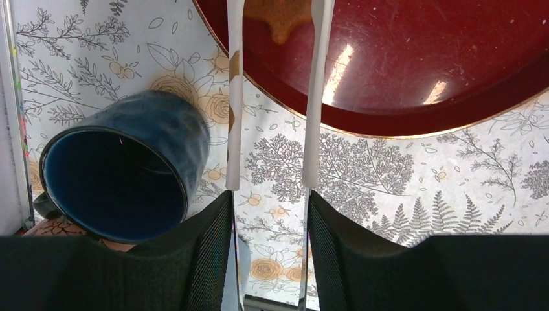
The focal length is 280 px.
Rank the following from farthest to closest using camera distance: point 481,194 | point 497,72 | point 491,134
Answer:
point 481,194
point 491,134
point 497,72

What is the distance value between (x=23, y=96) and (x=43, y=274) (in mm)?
275

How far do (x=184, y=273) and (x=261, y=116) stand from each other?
182 millimetres

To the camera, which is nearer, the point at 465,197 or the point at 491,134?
the point at 491,134

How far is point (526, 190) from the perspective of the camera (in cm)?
26.8

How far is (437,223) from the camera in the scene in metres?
0.292

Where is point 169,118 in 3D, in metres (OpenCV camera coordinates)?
(-0.070, -0.027, 0.183)

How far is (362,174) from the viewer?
0.261 meters

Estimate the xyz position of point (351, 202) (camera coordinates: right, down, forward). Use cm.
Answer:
(7.6, 4.4, 27.8)

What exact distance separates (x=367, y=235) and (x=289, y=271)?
0.271 m

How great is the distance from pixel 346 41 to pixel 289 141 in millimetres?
91

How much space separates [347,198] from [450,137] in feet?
0.347

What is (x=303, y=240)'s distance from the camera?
0.305 metres

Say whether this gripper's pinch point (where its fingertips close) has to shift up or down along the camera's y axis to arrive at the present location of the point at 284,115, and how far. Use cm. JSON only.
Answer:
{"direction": "up", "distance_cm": 5.4}

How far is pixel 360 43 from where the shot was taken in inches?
7.88

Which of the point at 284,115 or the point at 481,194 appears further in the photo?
the point at 481,194

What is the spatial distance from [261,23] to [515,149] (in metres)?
0.246

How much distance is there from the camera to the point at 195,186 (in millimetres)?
187

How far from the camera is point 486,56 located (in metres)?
0.203

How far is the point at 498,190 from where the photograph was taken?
0.269 meters

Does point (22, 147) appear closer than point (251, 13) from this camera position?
No

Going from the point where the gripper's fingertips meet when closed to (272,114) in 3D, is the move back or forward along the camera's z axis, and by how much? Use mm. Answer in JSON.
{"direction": "forward", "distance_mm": 83}

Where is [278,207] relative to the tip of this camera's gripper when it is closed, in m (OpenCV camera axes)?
(0.005, 0.031, 0.134)

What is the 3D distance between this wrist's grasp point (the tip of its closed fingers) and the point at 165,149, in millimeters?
67

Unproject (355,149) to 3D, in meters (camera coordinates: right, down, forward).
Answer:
(0.071, -0.008, 0.248)

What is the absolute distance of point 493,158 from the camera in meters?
0.250

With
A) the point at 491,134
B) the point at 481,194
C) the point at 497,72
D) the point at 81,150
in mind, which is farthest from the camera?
the point at 481,194
